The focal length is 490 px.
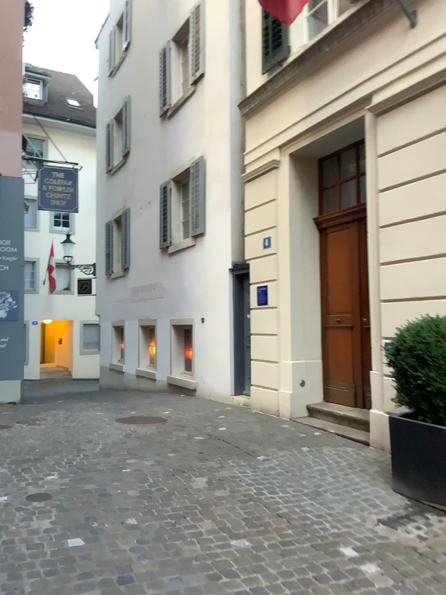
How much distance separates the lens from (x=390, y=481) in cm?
413

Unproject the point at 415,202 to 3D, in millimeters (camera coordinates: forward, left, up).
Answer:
(4695, -1838, 842)

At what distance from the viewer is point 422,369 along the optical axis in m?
3.71

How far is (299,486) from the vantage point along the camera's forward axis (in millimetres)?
4031

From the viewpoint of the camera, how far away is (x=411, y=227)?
476cm

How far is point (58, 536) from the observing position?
2875mm

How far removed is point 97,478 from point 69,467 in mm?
399

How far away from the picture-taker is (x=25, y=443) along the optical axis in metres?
4.97

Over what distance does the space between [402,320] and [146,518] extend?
3.00 m

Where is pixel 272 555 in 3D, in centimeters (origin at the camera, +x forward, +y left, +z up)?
(283, -28, -151)

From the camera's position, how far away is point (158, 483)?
3932mm

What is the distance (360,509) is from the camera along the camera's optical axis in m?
3.59

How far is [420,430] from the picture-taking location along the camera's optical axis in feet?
12.1

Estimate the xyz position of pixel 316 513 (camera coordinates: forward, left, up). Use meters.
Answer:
(3.47, -0.66, -1.56)
